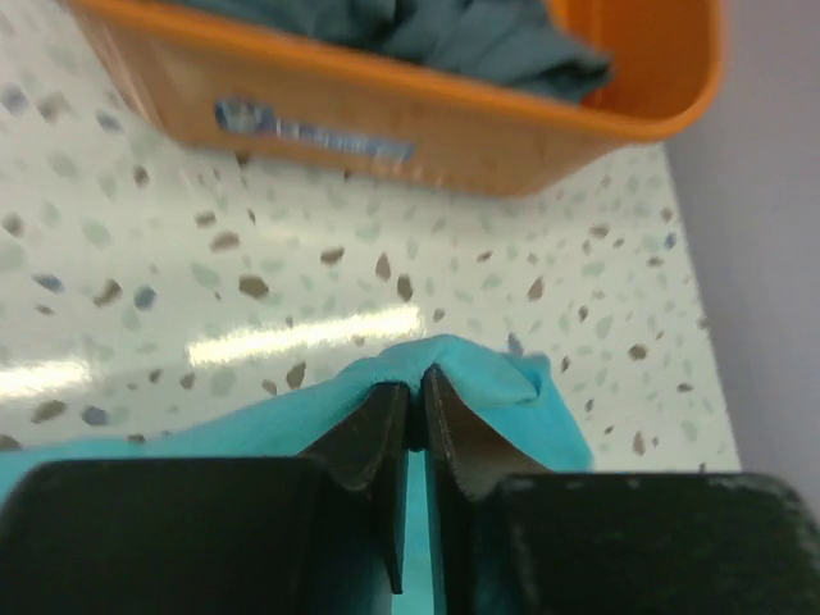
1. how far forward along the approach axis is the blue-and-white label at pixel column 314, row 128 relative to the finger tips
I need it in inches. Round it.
That'd be 8 in.
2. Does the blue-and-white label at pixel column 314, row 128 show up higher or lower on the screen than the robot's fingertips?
The blue-and-white label at pixel column 314, row 128 is higher in the photo.
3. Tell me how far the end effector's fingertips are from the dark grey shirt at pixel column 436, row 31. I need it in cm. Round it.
roughly 22 cm
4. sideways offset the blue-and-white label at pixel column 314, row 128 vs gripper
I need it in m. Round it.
For the blue-and-white label at pixel column 314, row 128: 0.06 m left.
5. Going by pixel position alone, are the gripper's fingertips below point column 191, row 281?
Yes.
